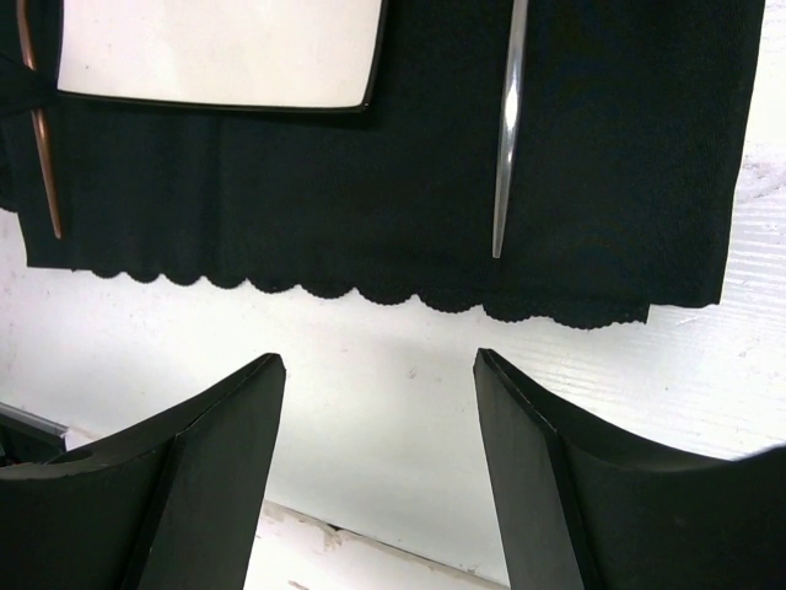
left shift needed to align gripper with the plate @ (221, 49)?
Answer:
yes
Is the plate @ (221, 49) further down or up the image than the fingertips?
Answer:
up
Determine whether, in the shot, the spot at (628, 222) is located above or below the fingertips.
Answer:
above
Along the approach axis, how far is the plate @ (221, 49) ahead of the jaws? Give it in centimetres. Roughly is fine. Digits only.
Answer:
19
